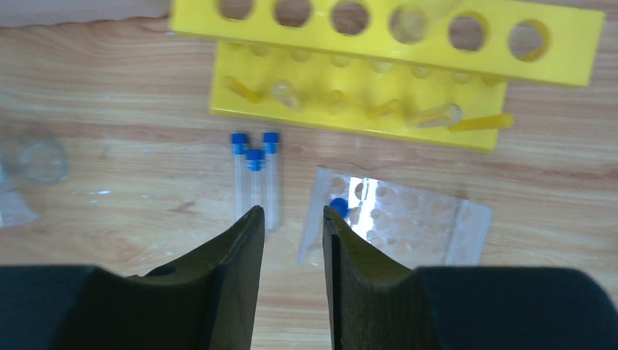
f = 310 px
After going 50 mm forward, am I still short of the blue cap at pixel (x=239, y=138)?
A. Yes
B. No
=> A
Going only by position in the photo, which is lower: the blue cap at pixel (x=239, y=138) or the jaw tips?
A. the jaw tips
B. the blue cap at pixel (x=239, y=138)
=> A
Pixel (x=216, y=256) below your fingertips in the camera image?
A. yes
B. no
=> A
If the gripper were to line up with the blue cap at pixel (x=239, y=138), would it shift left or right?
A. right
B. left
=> B
